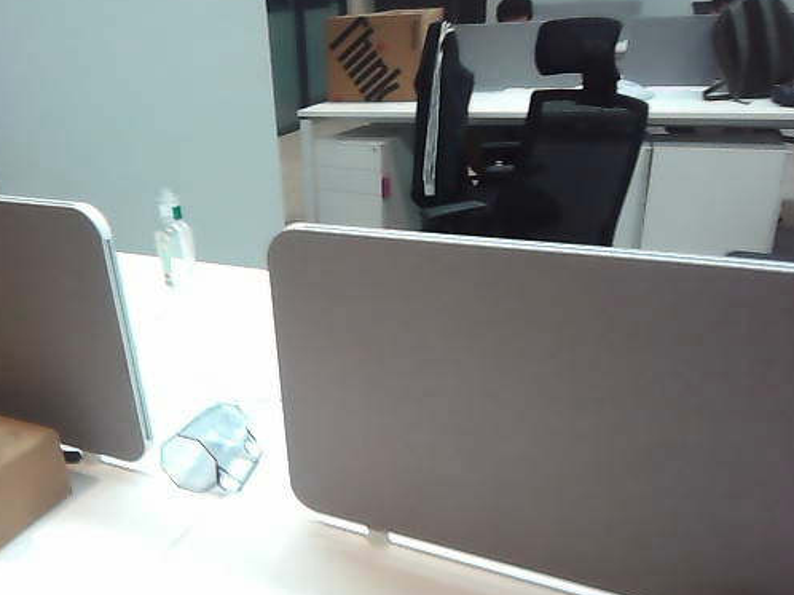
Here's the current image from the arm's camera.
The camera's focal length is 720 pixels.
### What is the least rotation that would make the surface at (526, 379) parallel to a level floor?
approximately 89°

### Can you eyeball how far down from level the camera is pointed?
approximately 22°

